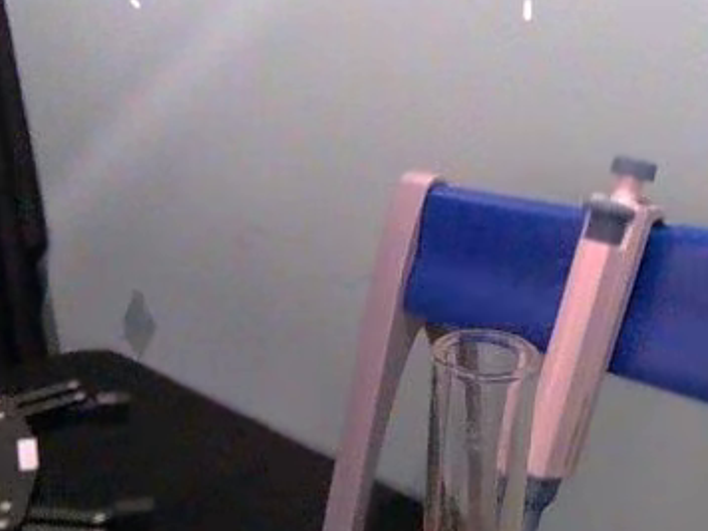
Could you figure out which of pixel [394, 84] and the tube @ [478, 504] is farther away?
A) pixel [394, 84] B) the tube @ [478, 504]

A

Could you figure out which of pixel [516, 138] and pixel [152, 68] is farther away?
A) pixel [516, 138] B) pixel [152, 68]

B

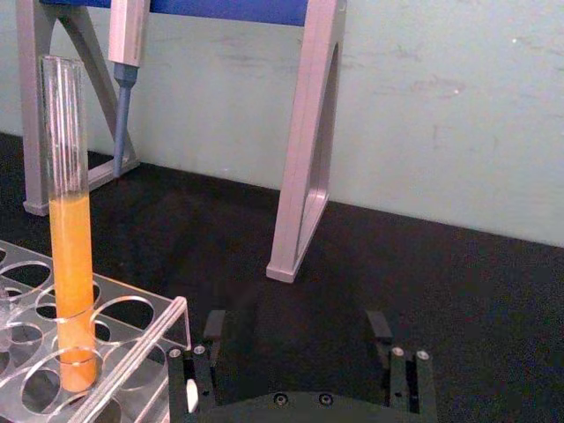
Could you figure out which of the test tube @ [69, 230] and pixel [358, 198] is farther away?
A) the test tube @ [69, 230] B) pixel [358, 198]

B

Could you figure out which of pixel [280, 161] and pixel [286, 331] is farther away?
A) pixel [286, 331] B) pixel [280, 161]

B

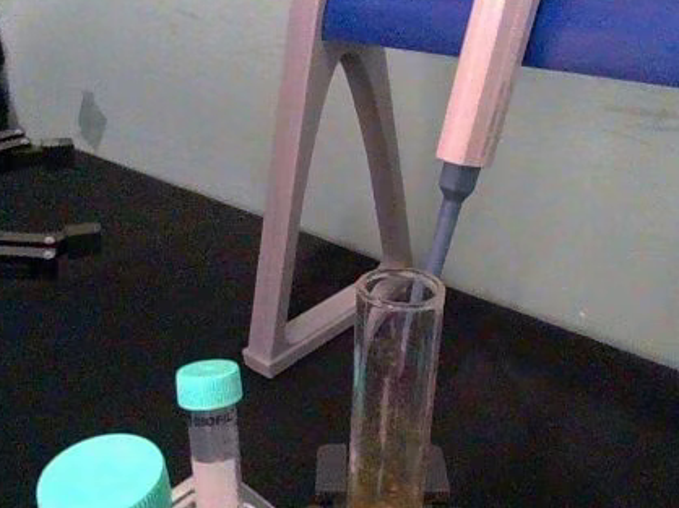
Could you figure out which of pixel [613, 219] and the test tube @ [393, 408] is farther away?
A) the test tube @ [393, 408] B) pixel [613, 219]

B

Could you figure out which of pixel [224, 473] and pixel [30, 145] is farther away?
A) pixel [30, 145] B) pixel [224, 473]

A

